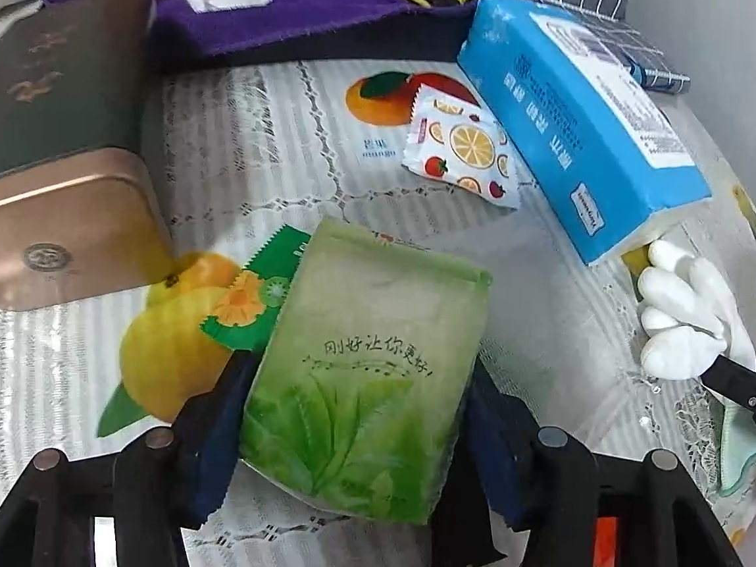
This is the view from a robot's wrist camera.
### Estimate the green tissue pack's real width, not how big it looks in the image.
roughly 0.052 meters

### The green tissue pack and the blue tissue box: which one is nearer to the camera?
the green tissue pack

